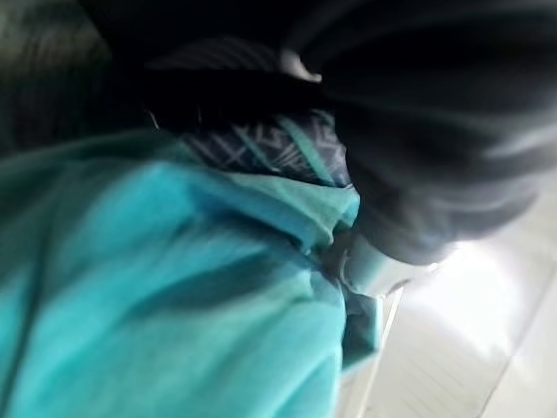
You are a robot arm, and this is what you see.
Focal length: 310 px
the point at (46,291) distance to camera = 7.2 centimeters
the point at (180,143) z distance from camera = 10.1 centimeters
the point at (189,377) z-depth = 8.0 centimeters
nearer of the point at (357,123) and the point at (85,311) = the point at (85,311)
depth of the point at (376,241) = 9.1 centimeters
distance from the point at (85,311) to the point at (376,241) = 7.9 centimeters
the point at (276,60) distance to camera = 10.1 centimeters
